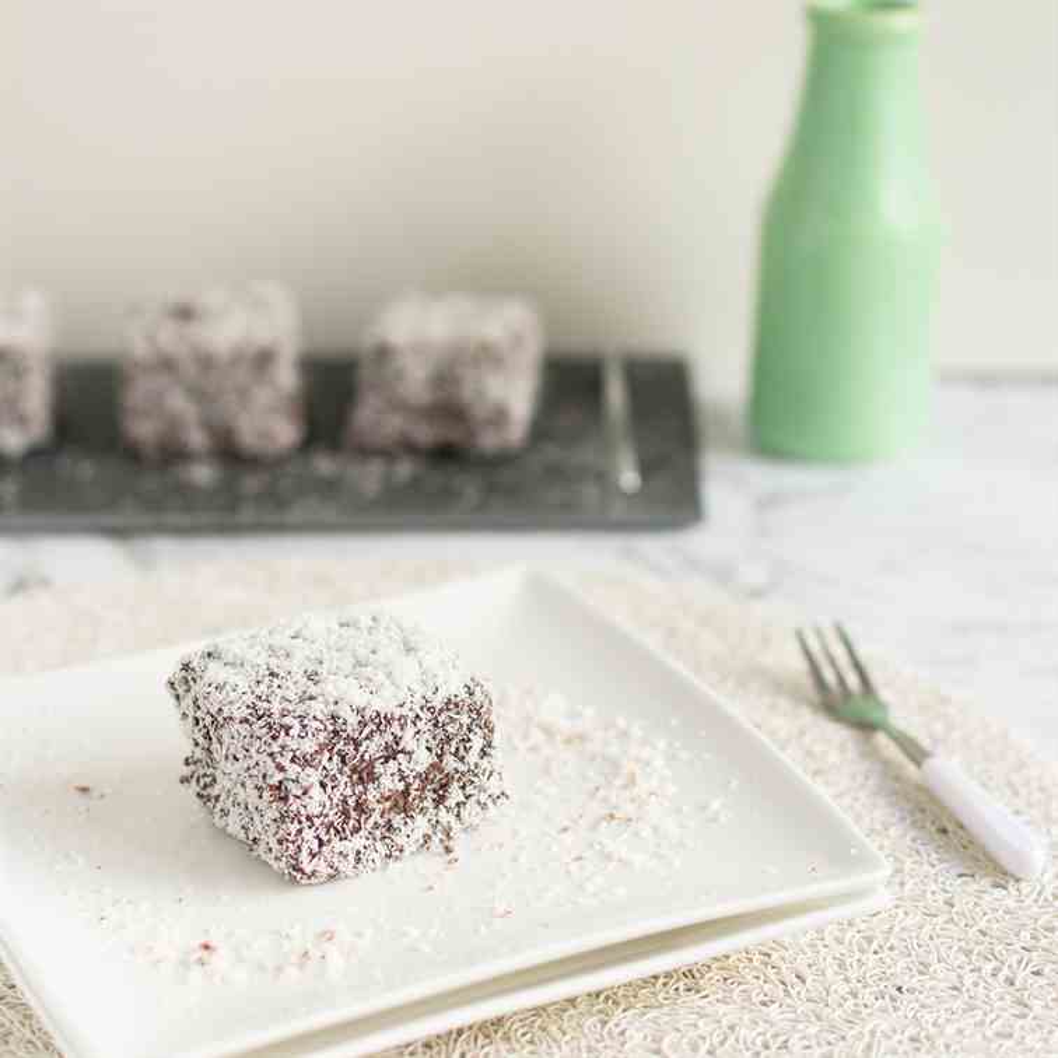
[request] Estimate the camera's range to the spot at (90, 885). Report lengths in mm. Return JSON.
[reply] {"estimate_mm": 781}
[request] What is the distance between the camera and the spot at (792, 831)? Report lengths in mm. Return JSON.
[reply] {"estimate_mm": 800}
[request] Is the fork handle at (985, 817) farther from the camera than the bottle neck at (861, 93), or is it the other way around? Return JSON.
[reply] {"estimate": "bottle neck"}
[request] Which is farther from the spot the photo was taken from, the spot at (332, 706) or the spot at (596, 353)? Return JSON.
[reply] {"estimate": "spot at (596, 353)"}
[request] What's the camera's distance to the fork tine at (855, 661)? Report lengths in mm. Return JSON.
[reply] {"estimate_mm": 935}
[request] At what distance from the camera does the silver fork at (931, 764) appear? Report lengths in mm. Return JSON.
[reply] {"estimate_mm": 870}
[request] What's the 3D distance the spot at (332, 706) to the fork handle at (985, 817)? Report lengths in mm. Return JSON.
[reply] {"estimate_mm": 213}
